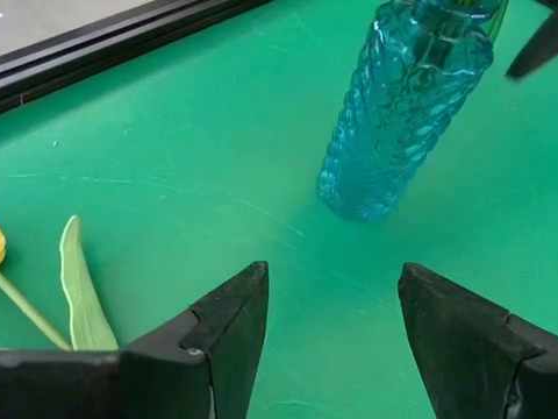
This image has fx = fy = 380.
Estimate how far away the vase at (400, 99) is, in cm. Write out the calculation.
True size ≈ 4.9 cm
Edges: (350, 82), (452, 117)
Apparent size = √((452 - 350)² + (117 - 82)²) = 108 px
Distance from the camera = focal length × true size / apparent size = 380 × 4.9 / 108 = 17.2 cm
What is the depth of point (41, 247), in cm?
19.5
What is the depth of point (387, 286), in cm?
21.6
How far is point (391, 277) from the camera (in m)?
0.22
